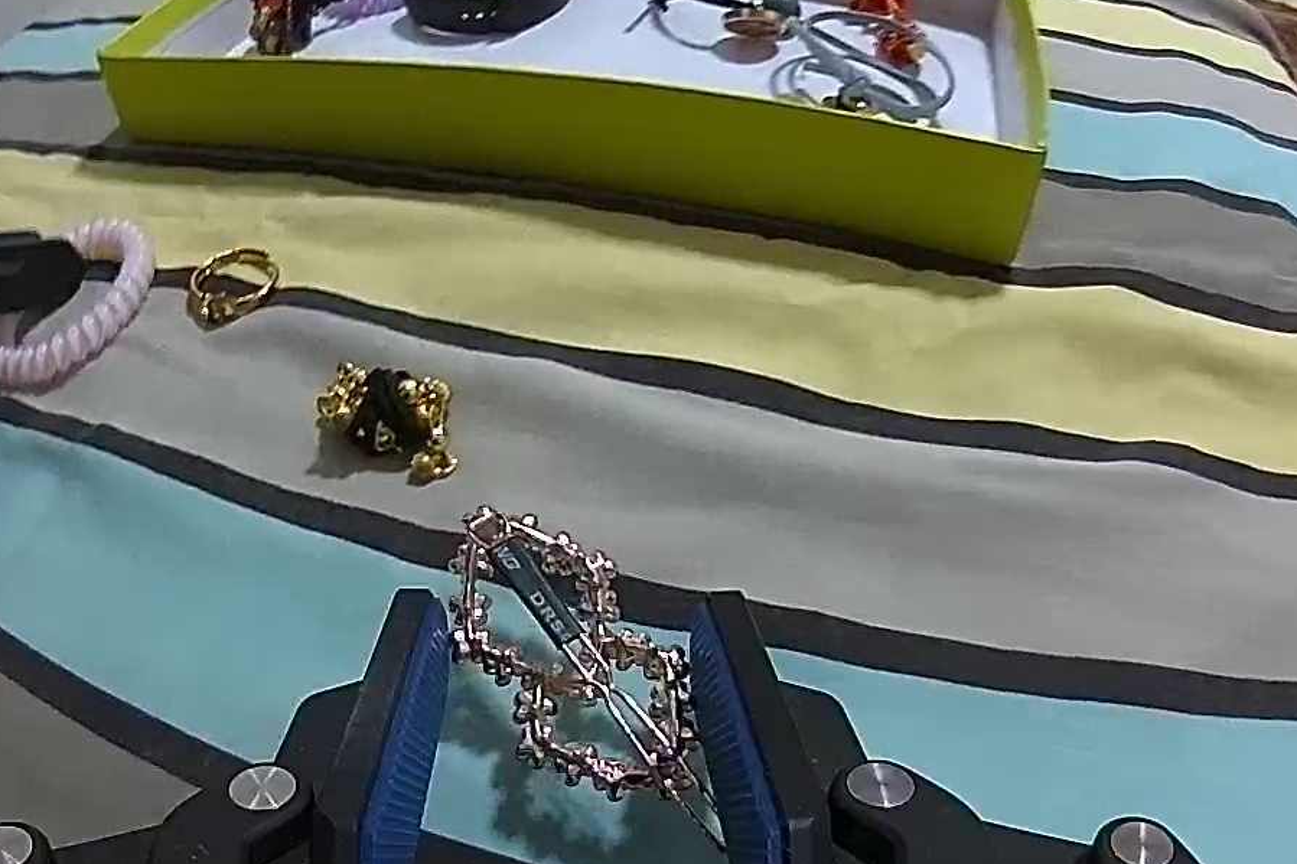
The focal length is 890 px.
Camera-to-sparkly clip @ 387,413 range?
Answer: 6 inches.
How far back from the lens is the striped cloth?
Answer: 6 inches.
